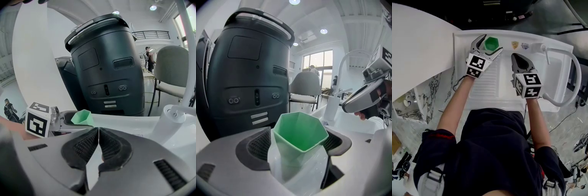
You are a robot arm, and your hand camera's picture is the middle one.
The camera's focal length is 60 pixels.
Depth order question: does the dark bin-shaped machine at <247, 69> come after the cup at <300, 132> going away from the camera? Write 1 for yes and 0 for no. 1
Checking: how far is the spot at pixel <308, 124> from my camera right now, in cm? Approx. 10.2 cm
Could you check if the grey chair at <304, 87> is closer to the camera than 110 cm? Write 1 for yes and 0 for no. 1
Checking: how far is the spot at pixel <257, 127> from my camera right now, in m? Approx. 0.290 m
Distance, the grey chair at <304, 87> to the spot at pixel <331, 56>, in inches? Approx. 211.6 in
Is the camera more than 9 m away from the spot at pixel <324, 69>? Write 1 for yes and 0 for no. 0
